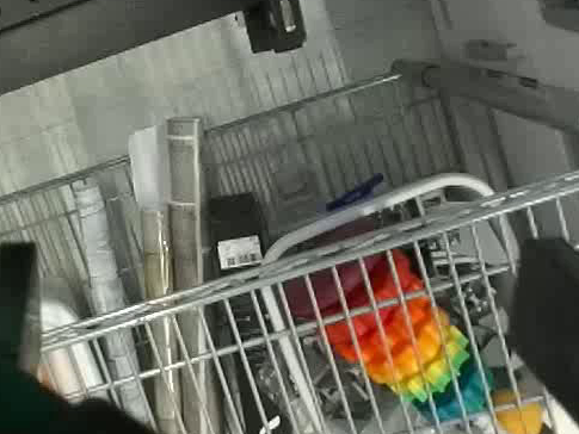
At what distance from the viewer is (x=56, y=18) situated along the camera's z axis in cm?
52.8

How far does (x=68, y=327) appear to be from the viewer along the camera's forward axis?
97.0 centimetres

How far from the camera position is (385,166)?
1229mm

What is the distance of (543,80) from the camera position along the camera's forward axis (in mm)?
1002

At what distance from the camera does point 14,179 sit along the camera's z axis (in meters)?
1.24

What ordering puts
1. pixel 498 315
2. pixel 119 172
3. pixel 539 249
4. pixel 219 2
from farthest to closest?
1. pixel 119 172
2. pixel 498 315
3. pixel 219 2
4. pixel 539 249

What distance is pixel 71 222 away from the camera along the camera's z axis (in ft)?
4.00

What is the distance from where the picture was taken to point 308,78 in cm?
128.1

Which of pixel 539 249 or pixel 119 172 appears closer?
pixel 539 249

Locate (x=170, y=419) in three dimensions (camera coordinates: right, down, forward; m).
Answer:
(-0.160, 0.270, 1.168)

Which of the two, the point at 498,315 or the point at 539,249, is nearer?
the point at 539,249

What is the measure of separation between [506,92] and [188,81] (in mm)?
445

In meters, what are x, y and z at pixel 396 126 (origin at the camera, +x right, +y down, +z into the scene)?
(0.143, -0.124, 1.244)

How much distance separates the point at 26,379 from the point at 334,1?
3.959ft

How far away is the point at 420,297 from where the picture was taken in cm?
100.9

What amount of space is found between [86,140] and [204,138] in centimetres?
17.7

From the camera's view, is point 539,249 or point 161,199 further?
point 161,199

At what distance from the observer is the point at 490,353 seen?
108.4cm

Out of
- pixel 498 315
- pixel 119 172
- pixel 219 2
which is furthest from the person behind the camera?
pixel 119 172

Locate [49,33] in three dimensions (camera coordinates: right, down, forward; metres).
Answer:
(-0.150, -0.115, 0.531)

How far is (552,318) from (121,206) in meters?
1.08

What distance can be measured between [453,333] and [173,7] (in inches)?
24.85

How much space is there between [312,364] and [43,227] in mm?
424
